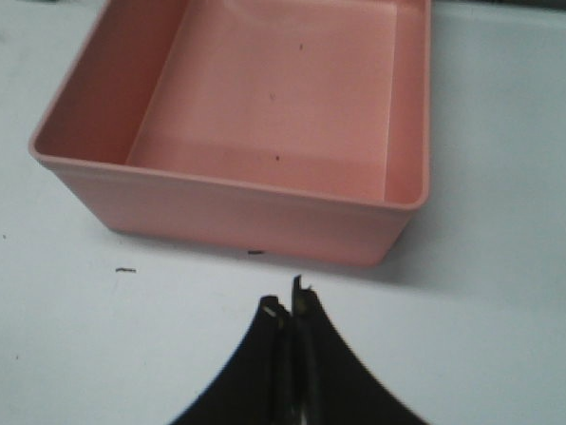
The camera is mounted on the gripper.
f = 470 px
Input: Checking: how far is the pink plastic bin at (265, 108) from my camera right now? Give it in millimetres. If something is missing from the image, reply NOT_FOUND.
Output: 427 mm
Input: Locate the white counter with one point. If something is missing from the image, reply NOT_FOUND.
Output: (513, 175)
